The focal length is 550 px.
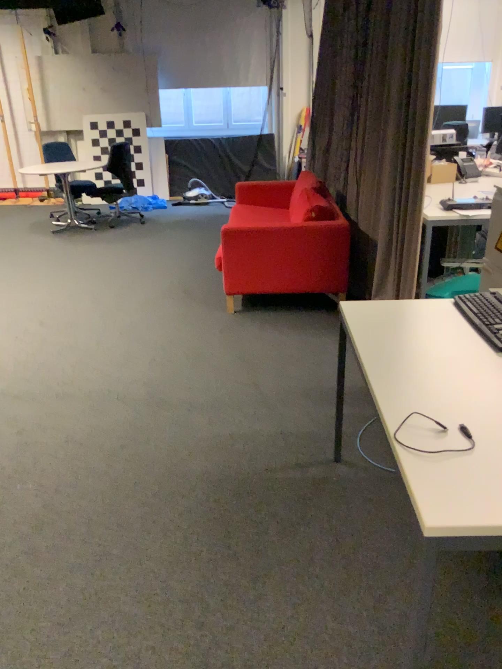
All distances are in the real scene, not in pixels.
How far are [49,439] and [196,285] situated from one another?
90.6 inches

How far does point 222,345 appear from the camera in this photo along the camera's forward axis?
3502 mm

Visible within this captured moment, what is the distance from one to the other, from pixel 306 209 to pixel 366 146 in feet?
2.25

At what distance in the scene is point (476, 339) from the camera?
1.76m

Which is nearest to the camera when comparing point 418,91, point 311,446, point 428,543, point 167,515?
point 428,543

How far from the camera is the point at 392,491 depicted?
7.19ft

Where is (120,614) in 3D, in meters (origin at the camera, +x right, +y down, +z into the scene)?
(-0.40, 0.88, 1.70)

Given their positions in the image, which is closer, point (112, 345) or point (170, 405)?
point (170, 405)

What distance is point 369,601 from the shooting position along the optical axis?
1724 mm

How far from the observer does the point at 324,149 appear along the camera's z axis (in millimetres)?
4137

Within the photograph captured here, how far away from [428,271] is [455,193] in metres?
0.59

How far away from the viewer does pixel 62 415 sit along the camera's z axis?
2.77 m

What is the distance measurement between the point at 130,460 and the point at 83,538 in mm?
471

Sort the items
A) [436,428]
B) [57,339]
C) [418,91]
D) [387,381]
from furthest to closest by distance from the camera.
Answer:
[57,339]
[418,91]
[387,381]
[436,428]

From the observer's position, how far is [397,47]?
11.0 feet

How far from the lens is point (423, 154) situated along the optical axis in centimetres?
295

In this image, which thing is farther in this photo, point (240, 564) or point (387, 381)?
point (240, 564)

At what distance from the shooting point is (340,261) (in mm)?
3891

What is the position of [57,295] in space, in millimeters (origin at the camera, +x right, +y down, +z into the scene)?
(-1546, -256, 4449)

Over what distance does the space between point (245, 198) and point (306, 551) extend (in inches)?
135

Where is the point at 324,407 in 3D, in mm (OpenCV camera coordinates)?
(374, 405, 2787)

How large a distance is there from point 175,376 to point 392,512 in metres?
1.48

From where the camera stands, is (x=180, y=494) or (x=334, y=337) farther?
(x=334, y=337)
